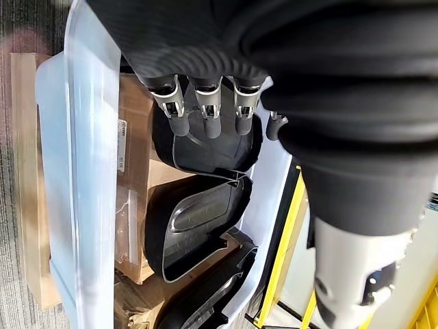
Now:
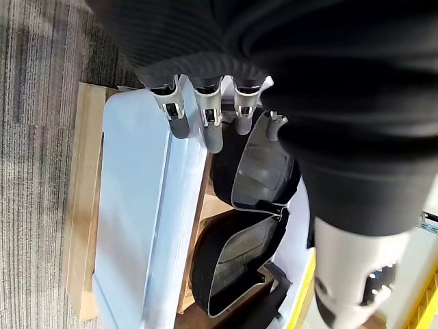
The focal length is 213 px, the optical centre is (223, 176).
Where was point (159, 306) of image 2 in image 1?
[94, 268]
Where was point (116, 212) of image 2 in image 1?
[60, 189]
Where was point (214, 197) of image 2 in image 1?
[161, 163]
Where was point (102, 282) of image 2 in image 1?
[60, 266]
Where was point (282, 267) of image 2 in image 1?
[248, 233]
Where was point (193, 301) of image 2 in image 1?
[151, 270]
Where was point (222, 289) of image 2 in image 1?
[182, 257]
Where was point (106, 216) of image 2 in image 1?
[51, 195]
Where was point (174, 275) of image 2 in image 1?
[105, 234]
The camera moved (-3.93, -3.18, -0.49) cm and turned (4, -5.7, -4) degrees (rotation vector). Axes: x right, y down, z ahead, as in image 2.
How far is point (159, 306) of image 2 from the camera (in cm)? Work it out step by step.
Match in image 1: (94, 268)
Lens distortion: small
Without the rotation = (94, 268) rotated by (-4, 5.7, 4) degrees = (112, 272)
Shift in x = 112 - 159 = -47 px
Pixels from centre = 112 - 223 = -111 px
Depth = (focal length × move right - pixels from centre × move ahead) / shift = (213 × (-3.93) - (-111) × (-0.49)) / (-47) = (-837.09 - 54.39) / (-47) = -891.48 / (-47) = 19.0 cm
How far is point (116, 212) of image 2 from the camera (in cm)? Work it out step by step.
Match in image 1: (60, 189)
Lens distortion: small
Without the rotation = (60, 189) rotated by (-4, 5.7, 4) degrees = (90, 193)
Shift in x = 90 - 116 = -26 px
Pixels from centre = 90 - 223 = -133 px
Depth = (focal length × move right - pixels from centre × move ahead) / shift = (213 × (-3.93) - (-133) × (-0.49)) / (-26) = (-837.09 - 65.17) / (-26) = -902.26 / (-26) = 34.7 cm
